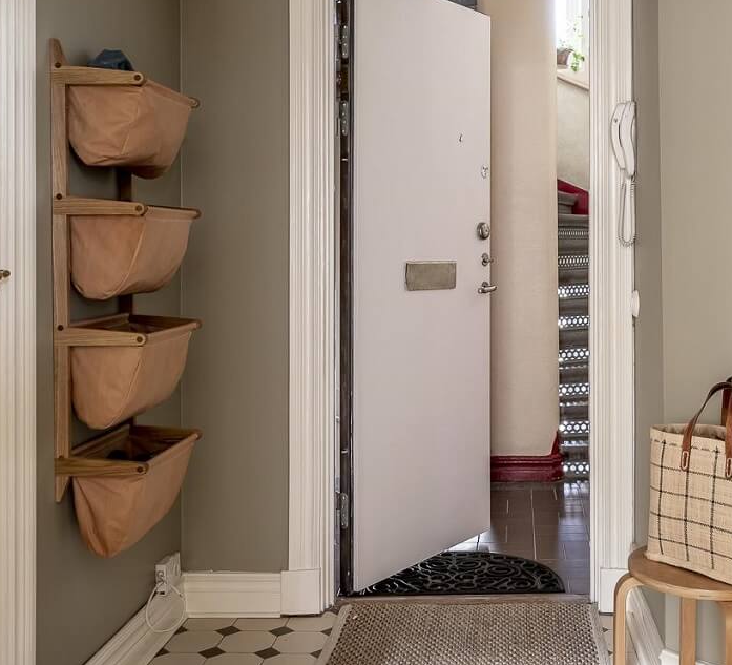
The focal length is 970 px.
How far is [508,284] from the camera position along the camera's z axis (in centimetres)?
451

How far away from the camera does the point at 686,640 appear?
2.30 m

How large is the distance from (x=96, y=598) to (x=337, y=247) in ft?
4.07

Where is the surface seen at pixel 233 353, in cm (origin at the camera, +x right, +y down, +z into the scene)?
(-41, 6, 304)

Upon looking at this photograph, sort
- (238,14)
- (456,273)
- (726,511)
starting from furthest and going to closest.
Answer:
(456,273)
(238,14)
(726,511)

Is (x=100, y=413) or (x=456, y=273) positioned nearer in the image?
(x=100, y=413)

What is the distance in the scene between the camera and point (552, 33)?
14.6 ft

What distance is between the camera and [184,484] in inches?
122

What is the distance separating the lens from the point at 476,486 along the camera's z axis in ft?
12.3

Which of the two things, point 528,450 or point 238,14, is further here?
point 528,450

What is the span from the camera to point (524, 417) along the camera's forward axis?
459 cm

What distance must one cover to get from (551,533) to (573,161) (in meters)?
2.21

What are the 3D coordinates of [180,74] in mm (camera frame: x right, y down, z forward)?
(-576, -801, 2982)

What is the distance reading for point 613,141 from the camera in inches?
110

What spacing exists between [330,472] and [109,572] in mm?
773

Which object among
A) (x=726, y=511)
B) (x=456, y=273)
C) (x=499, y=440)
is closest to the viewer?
(x=726, y=511)

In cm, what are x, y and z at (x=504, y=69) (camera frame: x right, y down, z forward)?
(65, -123, 443)

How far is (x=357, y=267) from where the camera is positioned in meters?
3.19

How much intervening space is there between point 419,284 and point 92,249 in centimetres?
147

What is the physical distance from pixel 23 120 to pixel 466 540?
7.78 feet

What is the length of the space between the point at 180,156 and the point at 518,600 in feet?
5.76

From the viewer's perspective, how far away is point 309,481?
10.0 ft

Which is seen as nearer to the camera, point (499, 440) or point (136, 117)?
point (136, 117)
